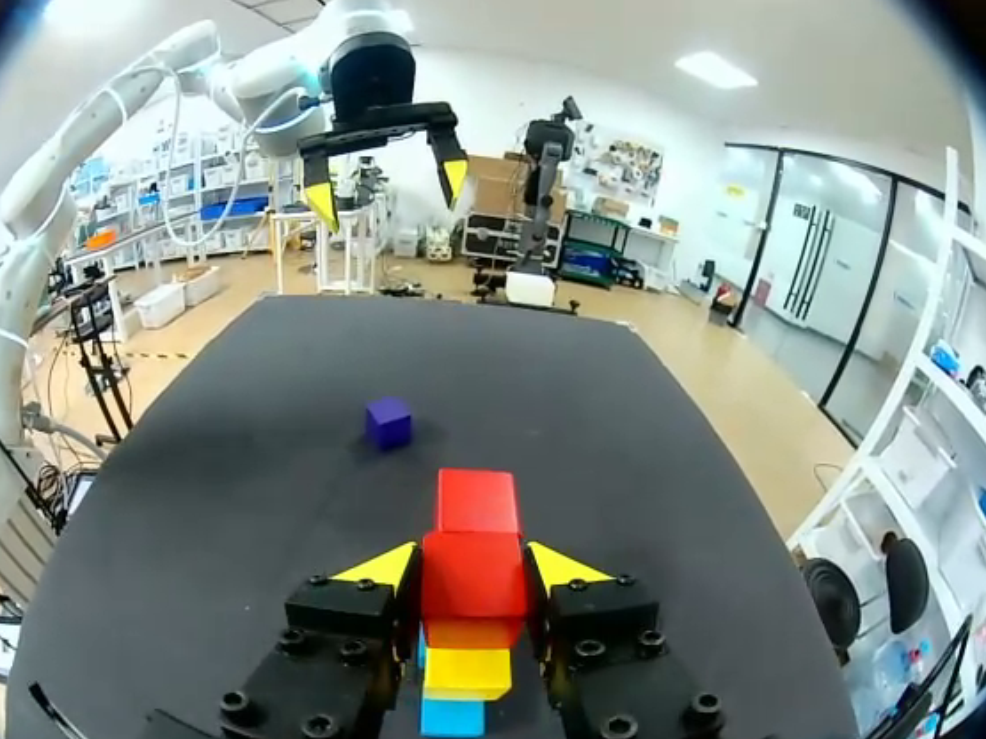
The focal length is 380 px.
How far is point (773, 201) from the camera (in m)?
2.660
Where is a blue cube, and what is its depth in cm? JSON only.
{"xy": [445, 718], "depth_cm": 13.1}
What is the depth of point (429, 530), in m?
0.257
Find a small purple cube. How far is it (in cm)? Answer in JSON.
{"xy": [389, 416], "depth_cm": 30.8}
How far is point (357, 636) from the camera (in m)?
0.063
